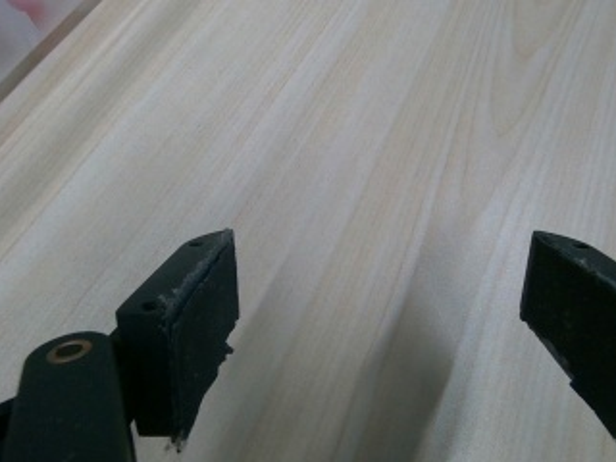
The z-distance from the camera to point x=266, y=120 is 148mm.
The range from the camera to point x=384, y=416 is 116mm.
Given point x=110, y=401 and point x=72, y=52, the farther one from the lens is point x=72, y=52.
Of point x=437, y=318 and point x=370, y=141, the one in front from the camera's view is point x=437, y=318.
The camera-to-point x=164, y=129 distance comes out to 144mm.
